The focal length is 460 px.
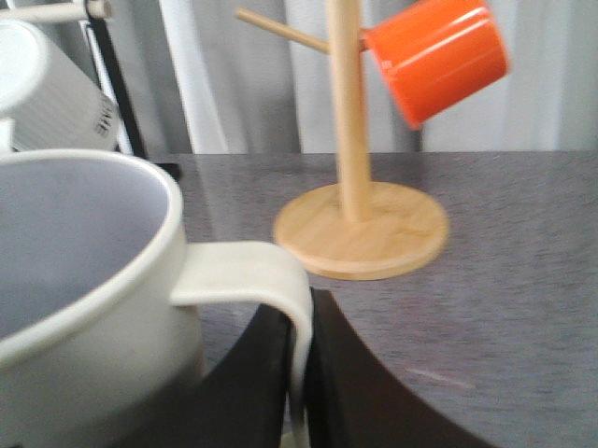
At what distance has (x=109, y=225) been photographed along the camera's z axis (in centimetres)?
12.5

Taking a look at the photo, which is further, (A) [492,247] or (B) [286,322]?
(A) [492,247]

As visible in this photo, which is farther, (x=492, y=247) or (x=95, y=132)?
(x=95, y=132)

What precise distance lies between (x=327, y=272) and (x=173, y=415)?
0.823 feet

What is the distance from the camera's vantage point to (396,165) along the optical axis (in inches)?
18.18

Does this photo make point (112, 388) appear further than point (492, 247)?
No

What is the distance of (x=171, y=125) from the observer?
57.8 cm

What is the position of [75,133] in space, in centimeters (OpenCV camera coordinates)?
(-16.7, -6.0, 35.1)

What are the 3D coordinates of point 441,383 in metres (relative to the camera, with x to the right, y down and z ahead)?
(0.072, 0.084, 0.228)

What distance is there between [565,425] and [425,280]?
0.375 feet

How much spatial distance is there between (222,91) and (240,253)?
44.9 centimetres

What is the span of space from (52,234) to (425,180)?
35.3 cm

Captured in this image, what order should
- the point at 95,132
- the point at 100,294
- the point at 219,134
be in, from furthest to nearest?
the point at 219,134
the point at 95,132
the point at 100,294

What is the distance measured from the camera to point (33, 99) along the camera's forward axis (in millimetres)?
311

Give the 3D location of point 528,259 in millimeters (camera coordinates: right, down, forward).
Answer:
(154, 31, 307)

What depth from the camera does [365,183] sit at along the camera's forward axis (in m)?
0.339

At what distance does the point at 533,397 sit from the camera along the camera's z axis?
21.6cm

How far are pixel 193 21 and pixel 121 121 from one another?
14.1cm

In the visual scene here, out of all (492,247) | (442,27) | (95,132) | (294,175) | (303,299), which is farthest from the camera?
(294,175)

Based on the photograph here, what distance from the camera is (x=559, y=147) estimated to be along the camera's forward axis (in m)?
0.458

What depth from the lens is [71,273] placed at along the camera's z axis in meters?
0.134

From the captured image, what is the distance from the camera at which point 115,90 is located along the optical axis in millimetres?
396
